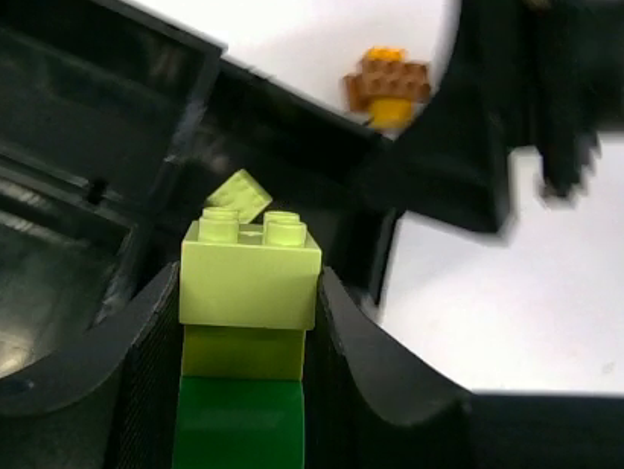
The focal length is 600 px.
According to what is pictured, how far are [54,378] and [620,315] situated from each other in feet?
1.917

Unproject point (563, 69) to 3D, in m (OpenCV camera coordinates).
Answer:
(0.089, -0.058, 0.212)

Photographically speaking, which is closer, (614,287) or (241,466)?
(241,466)

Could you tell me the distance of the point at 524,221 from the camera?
546 mm

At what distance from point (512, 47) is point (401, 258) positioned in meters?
0.287

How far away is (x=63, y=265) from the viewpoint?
367 mm

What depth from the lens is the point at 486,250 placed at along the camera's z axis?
520mm

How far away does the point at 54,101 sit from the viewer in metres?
0.392

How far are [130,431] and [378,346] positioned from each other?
4.5 centimetres

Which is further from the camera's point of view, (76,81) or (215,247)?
(76,81)

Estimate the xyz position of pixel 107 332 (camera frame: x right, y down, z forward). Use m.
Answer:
(-0.034, 0.016, 0.098)

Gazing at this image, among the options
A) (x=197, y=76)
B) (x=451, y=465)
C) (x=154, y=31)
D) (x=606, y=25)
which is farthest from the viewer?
(x=197, y=76)

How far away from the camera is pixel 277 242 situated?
13.8 cm

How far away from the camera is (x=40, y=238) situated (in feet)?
1.197

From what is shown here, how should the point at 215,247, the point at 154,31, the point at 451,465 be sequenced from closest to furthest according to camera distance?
1. the point at 451,465
2. the point at 215,247
3. the point at 154,31

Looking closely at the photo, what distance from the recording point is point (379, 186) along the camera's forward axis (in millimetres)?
266

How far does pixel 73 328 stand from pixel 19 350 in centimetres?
3.3

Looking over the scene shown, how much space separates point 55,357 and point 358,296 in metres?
0.333

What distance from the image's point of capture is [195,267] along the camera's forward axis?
5.15 inches

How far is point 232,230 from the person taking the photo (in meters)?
0.140

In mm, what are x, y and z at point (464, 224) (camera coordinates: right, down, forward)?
(62, -4, 246)

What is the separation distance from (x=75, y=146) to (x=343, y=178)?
197mm

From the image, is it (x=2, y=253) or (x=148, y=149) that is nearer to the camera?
(x=2, y=253)
